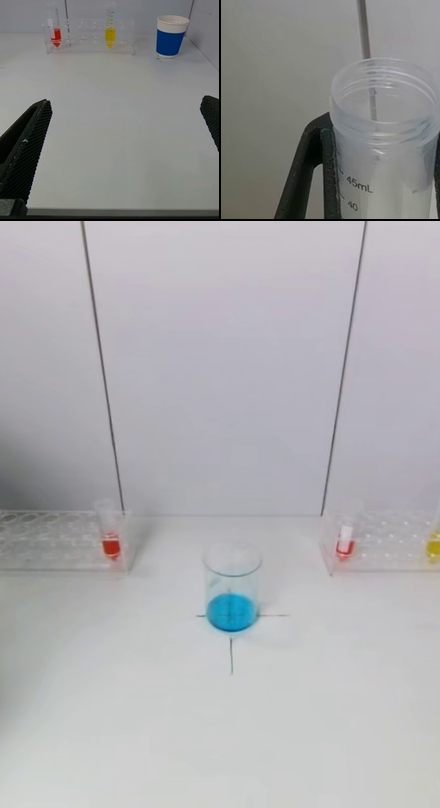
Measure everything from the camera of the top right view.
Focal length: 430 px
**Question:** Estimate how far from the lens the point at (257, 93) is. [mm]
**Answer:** Around 469 millimeters.

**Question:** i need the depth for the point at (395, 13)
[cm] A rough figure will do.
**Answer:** Roughly 30 centimeters.

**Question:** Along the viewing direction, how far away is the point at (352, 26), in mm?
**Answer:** About 325 millimeters from the camera.

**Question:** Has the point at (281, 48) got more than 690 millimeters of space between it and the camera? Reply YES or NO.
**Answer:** NO

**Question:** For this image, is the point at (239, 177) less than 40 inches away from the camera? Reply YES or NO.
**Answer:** YES

